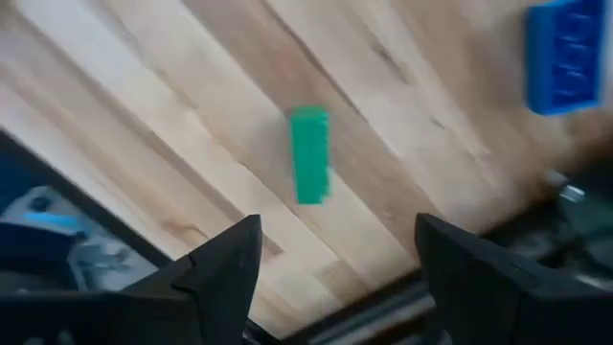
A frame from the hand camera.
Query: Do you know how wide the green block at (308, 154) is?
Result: 2.5 centimetres
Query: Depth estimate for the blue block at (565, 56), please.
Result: 17.9 centimetres
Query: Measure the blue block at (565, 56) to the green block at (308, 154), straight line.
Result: 16.3 centimetres
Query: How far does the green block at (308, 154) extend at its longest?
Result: 7.2 centimetres
